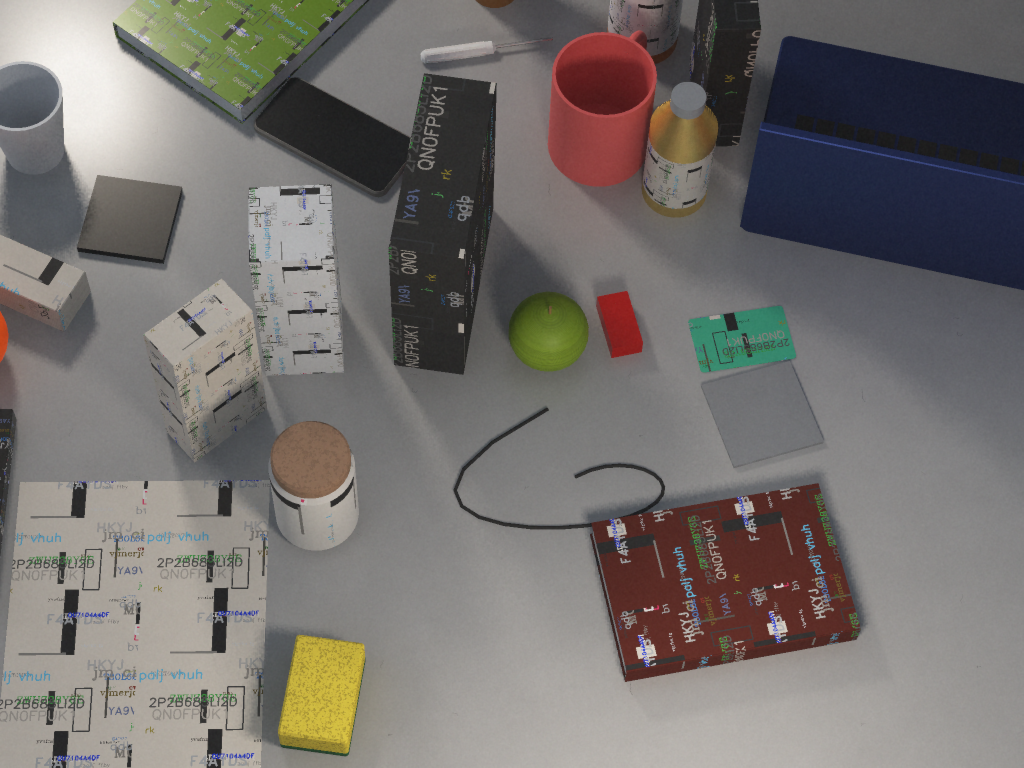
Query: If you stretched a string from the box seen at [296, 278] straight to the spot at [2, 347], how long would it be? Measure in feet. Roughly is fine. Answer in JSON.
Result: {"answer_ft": 1}
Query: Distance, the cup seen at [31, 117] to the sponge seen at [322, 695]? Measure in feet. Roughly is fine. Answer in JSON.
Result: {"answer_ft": 2}
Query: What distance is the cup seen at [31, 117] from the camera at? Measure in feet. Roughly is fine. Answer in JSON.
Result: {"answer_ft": 7}
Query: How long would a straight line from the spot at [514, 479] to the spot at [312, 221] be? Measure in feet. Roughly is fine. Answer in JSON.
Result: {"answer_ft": 1}
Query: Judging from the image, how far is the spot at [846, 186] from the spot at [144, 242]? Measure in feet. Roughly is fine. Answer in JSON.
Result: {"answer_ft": 2}
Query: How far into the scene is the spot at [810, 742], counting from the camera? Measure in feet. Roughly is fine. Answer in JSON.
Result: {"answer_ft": 6}
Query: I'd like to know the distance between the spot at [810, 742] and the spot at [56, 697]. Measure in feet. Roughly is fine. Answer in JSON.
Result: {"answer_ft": 2}
